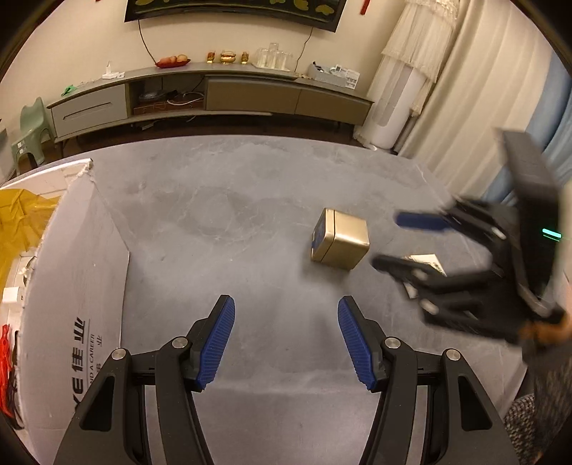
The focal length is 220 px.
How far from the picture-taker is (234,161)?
1.092ft

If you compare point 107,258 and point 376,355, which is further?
point 107,258

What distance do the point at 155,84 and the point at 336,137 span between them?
1.428 meters

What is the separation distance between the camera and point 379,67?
1188 mm

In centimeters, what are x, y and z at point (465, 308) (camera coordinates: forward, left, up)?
(10.1, -11.5, -4.2)

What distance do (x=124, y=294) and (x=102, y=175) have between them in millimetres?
228

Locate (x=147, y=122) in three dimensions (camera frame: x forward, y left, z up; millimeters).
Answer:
(1116, 940, 816)

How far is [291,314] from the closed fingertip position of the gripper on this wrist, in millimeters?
81

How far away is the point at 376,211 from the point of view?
337 millimetres

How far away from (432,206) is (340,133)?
148.7 centimetres

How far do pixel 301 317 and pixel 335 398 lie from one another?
8.8 centimetres

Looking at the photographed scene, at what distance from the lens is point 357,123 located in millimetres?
1442

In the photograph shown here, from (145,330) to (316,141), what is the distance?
460mm

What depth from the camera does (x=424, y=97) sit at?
1.185 metres

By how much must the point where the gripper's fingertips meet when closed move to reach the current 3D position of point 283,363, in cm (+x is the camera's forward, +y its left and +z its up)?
(4.2, 0.2, -7.2)

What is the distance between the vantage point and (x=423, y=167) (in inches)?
21.76

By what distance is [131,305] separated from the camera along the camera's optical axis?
0.167 metres

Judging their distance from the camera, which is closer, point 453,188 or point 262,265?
point 262,265

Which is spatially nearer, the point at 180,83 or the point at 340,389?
the point at 340,389

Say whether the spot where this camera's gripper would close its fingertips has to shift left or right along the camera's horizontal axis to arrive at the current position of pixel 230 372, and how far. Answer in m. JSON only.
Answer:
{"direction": "left", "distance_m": 0.046}

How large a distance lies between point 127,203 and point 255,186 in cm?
18.5

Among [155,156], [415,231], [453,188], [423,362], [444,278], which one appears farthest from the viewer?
[453,188]

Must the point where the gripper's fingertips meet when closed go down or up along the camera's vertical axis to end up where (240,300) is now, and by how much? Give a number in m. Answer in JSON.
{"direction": "down", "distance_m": 0.021}

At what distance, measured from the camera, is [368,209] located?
33.4 centimetres

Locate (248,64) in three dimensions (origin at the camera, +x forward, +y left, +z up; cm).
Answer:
(113.5, 25.4, 122.9)

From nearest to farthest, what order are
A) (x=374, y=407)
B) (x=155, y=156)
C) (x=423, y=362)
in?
(x=423, y=362), (x=374, y=407), (x=155, y=156)

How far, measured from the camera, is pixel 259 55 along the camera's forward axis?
105.2 cm
